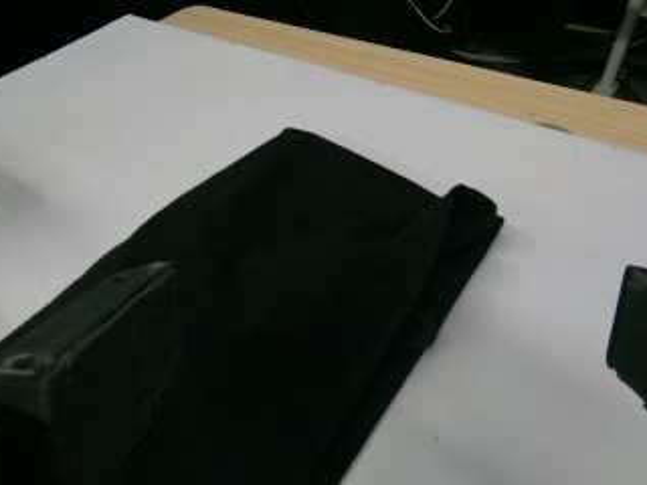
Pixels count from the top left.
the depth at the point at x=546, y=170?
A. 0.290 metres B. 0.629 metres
A
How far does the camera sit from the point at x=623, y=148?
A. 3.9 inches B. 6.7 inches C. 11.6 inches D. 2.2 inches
C
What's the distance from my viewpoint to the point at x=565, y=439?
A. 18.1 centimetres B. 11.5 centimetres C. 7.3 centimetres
A
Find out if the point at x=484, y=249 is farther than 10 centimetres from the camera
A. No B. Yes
B
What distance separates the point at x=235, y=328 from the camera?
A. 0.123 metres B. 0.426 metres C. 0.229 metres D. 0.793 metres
C
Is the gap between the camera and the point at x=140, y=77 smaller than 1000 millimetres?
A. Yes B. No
A
